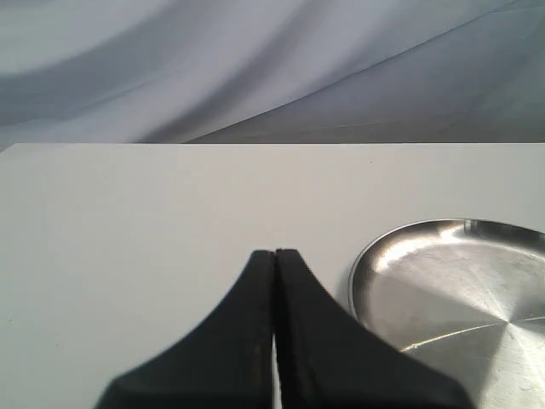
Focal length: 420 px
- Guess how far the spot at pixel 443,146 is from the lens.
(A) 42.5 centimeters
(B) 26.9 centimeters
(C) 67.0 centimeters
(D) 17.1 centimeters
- (C) 67.0 centimeters
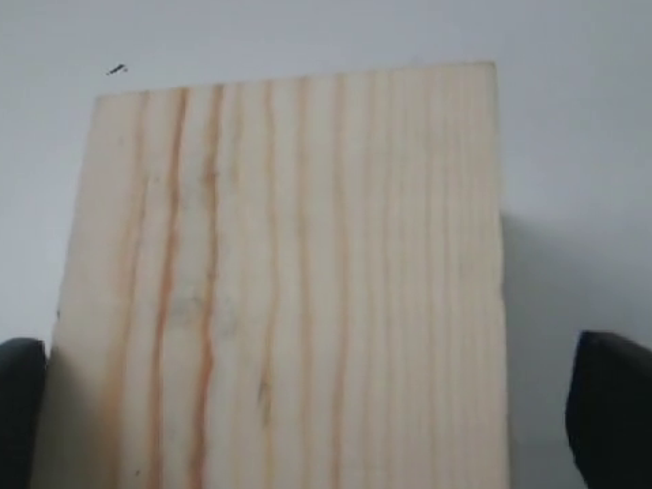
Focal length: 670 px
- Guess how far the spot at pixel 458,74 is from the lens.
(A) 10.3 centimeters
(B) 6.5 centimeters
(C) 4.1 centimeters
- (A) 10.3 centimeters
